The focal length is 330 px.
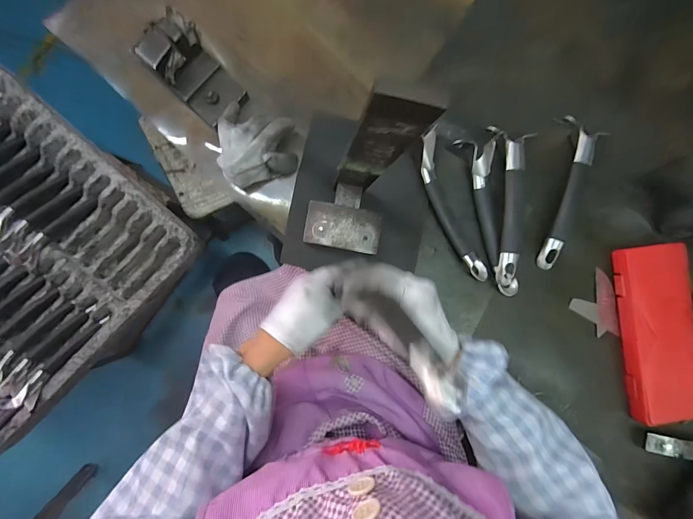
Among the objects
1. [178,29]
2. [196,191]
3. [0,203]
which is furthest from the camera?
[196,191]

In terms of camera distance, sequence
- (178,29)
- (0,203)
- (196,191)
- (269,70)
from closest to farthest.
1. (178,29)
2. (269,70)
3. (0,203)
4. (196,191)

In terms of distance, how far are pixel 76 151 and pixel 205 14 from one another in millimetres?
388

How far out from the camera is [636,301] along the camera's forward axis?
47.8cm

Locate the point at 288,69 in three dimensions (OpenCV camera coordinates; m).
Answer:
(-0.079, -0.260, 0.456)

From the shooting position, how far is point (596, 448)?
50.5 centimetres

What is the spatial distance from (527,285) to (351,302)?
0.30 meters

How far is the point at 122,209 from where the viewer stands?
2.095 ft

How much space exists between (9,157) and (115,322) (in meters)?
0.37

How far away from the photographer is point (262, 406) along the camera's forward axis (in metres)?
0.32

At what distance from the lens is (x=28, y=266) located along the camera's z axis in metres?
0.60

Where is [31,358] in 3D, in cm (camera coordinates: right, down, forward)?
(-57.0, 17.9, 60.4)

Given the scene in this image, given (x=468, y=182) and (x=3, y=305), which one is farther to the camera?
(x=3, y=305)

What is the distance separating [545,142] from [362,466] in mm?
485

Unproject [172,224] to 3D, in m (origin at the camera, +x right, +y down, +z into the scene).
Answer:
(-0.334, -0.066, 0.639)

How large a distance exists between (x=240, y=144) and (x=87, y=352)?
525 mm

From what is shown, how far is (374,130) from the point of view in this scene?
0.702 feet

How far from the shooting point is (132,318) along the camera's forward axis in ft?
2.09

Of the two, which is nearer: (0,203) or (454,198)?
(454,198)

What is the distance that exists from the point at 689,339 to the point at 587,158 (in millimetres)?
306

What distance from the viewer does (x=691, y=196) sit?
17.82 inches

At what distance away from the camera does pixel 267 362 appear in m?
0.34

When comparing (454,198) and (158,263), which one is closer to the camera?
(454,198)
